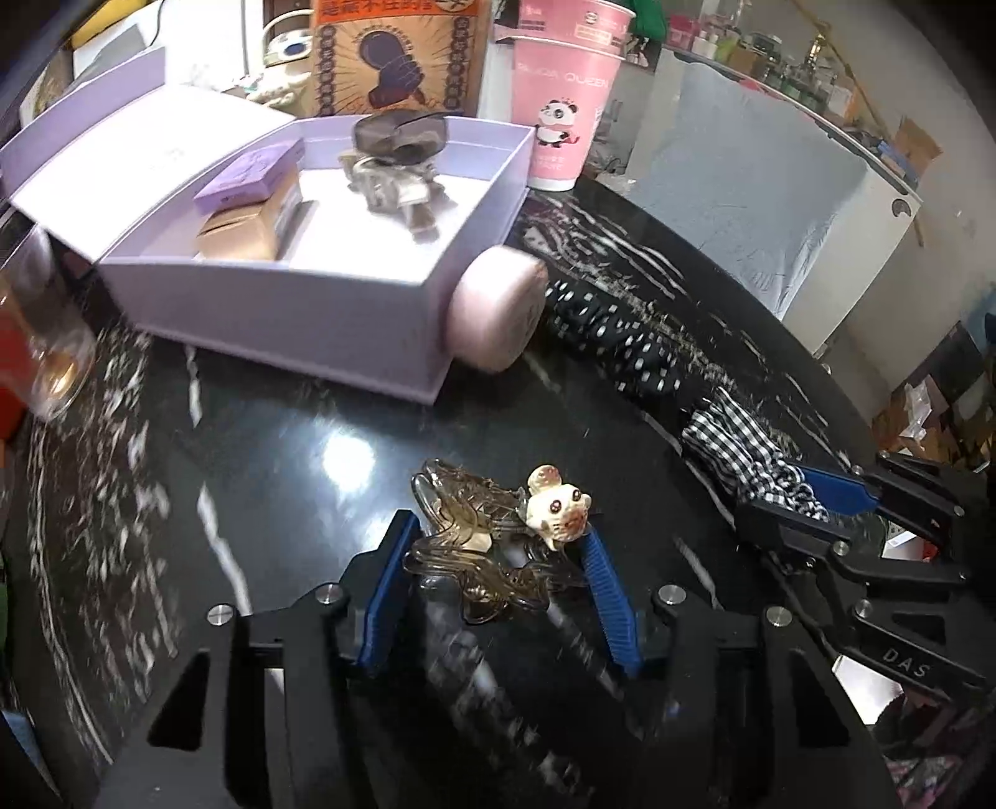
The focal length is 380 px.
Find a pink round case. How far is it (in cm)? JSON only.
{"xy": [495, 312], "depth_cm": 12.5}
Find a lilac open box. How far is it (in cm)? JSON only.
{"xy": [349, 324], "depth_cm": 12.5}
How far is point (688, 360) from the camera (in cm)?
18.5
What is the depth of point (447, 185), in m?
0.257
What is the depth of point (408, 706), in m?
0.094
